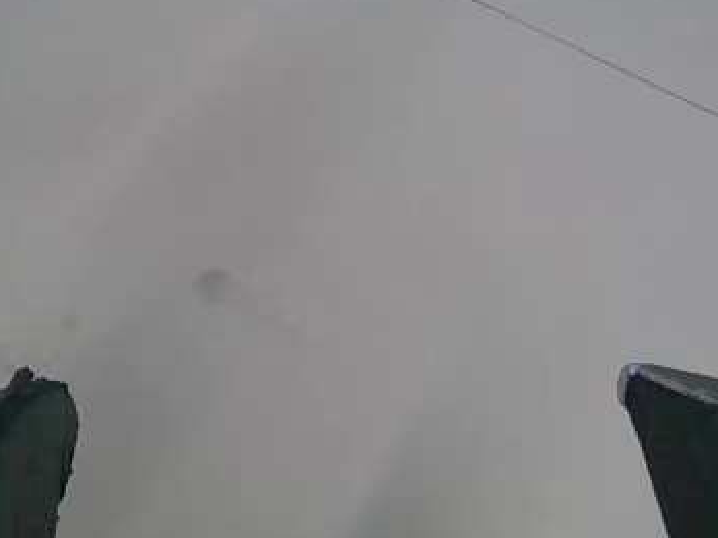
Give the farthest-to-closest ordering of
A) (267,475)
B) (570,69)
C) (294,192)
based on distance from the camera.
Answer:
(570,69) → (294,192) → (267,475)

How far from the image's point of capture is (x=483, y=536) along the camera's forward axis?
0.160 m

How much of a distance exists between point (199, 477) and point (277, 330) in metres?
0.039

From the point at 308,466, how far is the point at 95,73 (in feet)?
0.393

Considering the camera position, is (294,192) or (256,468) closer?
(256,468)

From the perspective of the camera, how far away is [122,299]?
172 mm

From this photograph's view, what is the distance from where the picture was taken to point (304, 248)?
0.638ft

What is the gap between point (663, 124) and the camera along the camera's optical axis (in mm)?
262

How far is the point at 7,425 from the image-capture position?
0.248ft

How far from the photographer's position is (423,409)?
0.575 ft

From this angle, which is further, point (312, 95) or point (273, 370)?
point (312, 95)

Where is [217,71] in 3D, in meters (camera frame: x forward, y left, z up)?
(0.225, 0.039, 0.054)

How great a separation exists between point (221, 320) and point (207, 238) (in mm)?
23

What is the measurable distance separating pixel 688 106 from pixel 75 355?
20.5cm

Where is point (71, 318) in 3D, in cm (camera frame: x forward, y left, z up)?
(16.6, 6.0, -1.0)

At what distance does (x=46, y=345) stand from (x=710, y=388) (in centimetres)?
12.2

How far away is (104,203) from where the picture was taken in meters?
0.186

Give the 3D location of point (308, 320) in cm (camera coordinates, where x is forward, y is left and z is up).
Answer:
(18.2, 1.1, -1.2)

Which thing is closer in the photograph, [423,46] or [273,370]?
[273,370]

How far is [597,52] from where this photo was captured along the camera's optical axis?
27.6cm

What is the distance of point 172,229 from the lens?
0.614 ft

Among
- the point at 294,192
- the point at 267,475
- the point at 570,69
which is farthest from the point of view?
the point at 570,69

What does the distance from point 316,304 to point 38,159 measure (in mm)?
75
